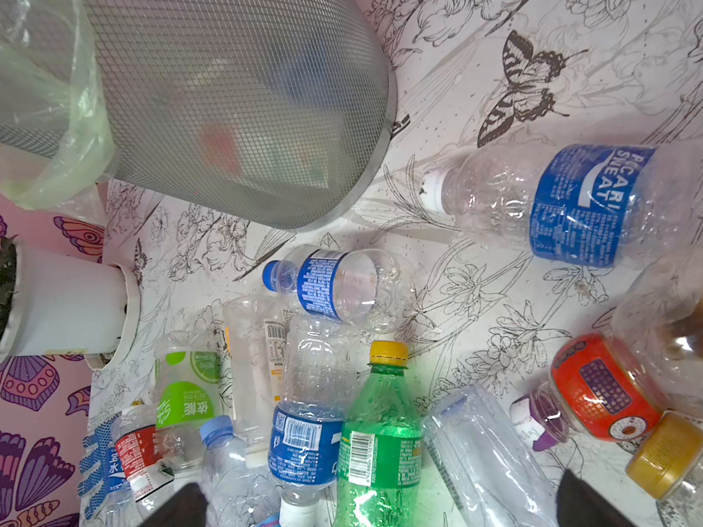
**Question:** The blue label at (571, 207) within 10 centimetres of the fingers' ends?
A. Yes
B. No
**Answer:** B.

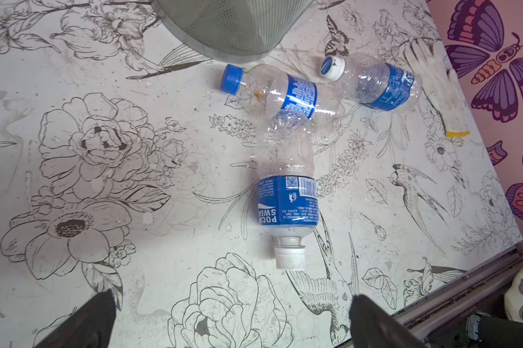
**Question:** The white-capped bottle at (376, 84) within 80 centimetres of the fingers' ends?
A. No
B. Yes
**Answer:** B.

